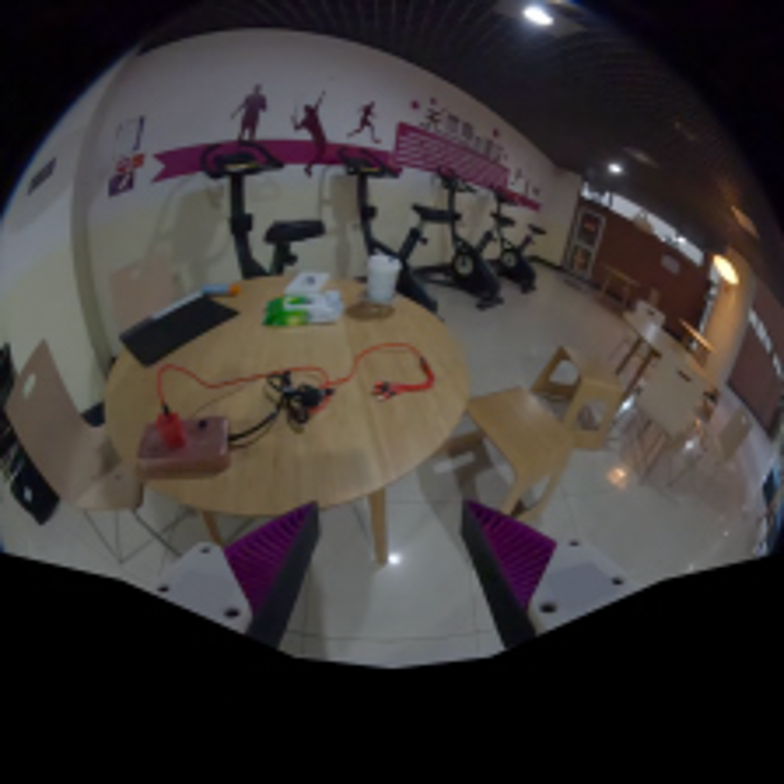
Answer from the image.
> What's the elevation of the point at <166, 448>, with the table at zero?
32 mm
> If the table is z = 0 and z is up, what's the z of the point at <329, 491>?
0 mm
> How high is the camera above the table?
365 mm
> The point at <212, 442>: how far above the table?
31 mm
